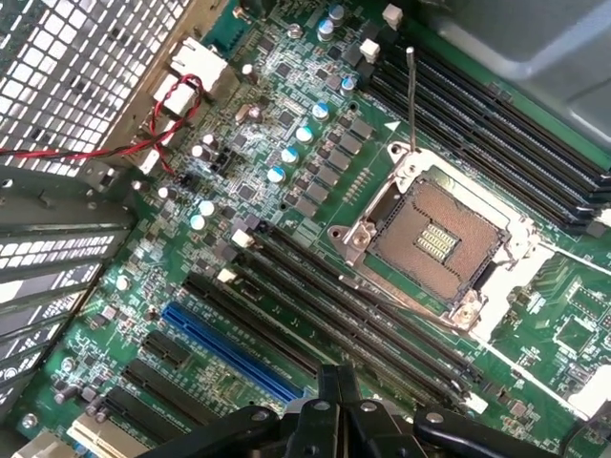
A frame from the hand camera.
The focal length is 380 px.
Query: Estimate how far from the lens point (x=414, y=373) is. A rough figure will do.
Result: around 206 mm
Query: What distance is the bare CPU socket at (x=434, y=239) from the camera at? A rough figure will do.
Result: around 206 mm
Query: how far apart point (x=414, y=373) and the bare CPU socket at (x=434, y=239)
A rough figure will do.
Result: around 75 mm
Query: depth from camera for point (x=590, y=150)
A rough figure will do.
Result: around 200 mm
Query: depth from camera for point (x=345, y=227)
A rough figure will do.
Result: around 207 mm
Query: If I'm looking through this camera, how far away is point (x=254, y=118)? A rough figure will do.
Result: around 204 mm
